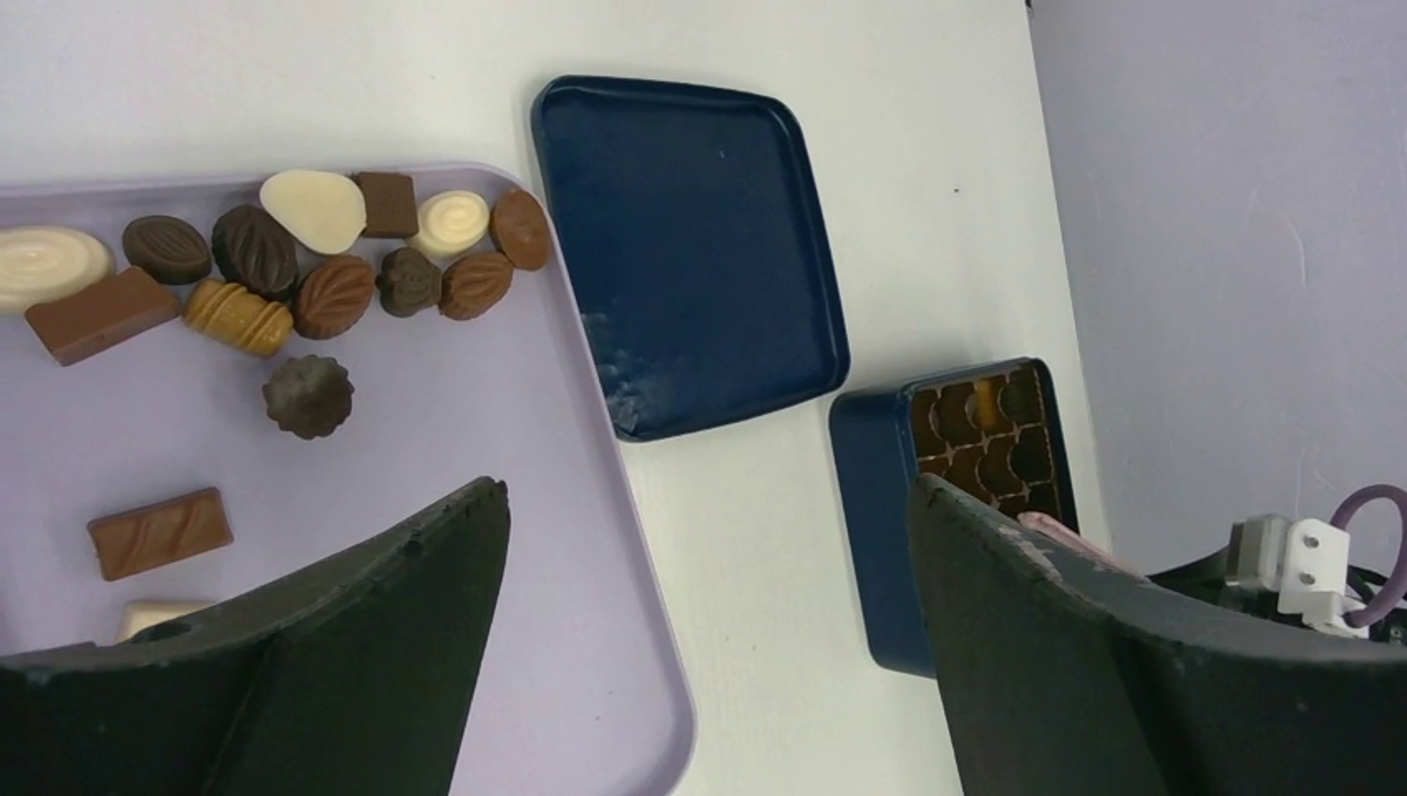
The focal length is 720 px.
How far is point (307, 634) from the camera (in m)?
0.076
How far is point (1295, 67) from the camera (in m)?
0.615
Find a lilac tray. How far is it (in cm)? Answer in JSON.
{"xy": [133, 427], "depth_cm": 23.8}
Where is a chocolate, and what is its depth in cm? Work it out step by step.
Position in the image: (168, 531)
Edge pixels: (152, 505), (168, 562)
Apparent size = √((168 - 152)² + (562 - 505)²) = 59 px
True size ≈ 1.9 cm
Distance from the camera = focal length × true size / apparent size = 720 × 1.9 / 59 = 23.2 cm
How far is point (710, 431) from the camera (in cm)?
39.5
